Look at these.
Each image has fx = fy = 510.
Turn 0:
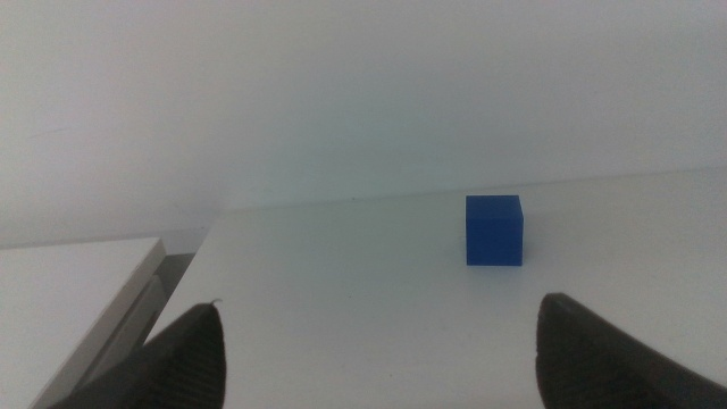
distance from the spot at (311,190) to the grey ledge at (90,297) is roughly 28 cm
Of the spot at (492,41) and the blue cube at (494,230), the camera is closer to the blue cube at (494,230).
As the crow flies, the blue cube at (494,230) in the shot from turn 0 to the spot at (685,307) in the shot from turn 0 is 16 cm.
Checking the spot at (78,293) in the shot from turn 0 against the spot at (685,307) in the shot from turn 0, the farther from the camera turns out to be the spot at (78,293) in the shot from turn 0.
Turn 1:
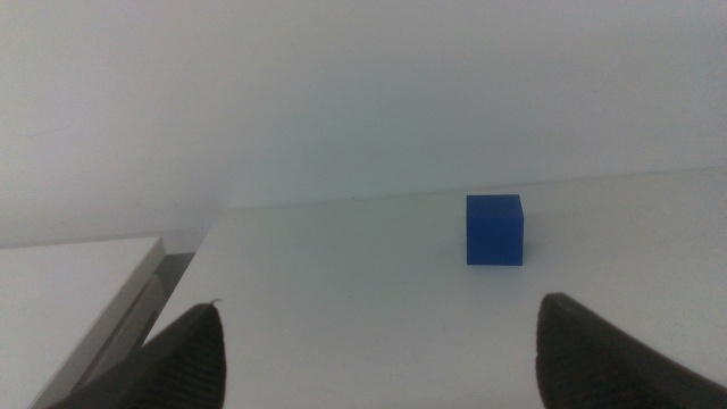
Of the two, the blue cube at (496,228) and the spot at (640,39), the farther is the spot at (640,39).
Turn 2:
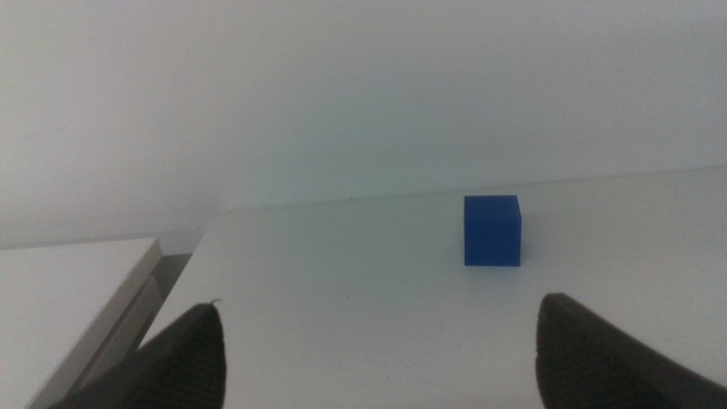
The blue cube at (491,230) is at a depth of 47 cm.
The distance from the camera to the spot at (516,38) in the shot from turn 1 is 58 cm.
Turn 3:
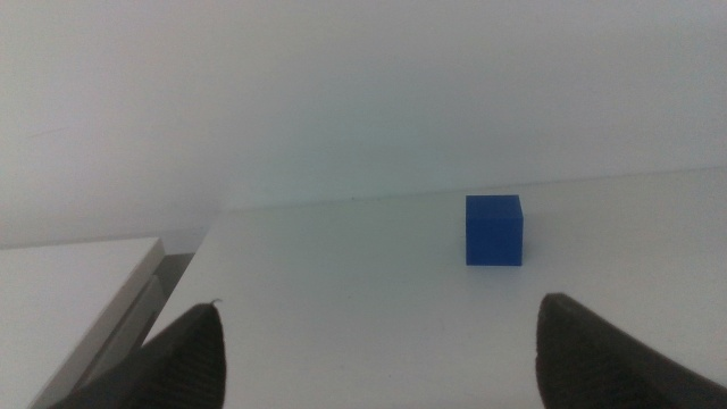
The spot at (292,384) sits 38 cm from the camera.
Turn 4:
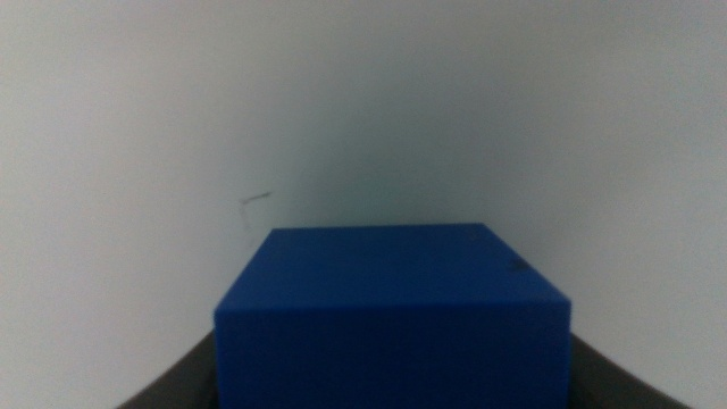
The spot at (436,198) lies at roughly 15 cm from the camera.
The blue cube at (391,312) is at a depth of 8 cm.
